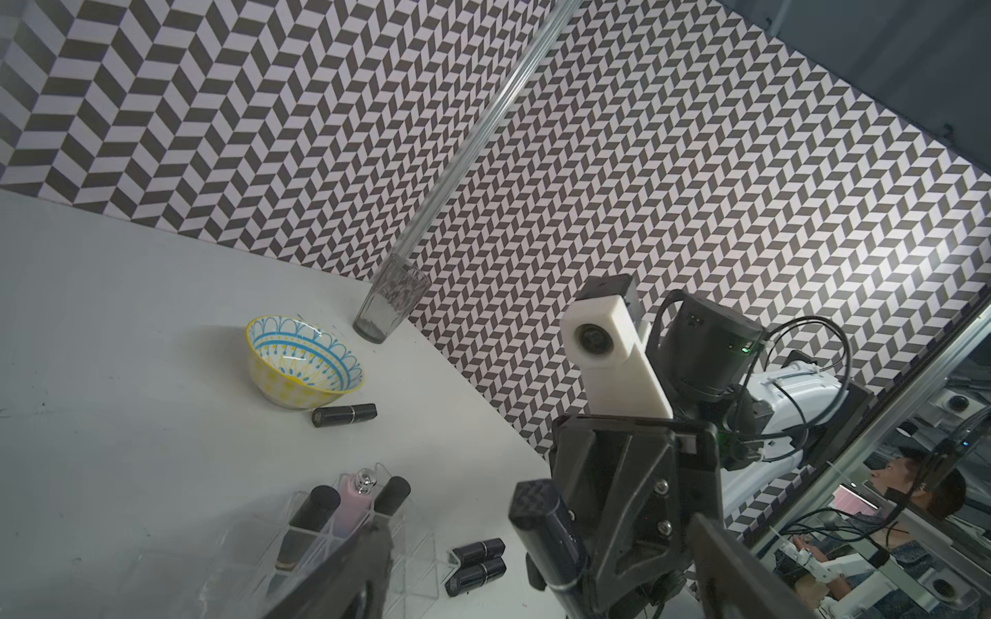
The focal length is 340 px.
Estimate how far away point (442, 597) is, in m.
0.326
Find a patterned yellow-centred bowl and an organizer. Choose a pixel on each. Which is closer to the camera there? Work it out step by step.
Patterned yellow-centred bowl: at (297, 346), depth ≈ 41.4 cm
Organizer: at (228, 583), depth ≈ 22.8 cm
Depths: 22.8 < 41.4
Closer: organizer
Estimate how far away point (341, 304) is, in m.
0.651
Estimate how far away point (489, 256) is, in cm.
83.8
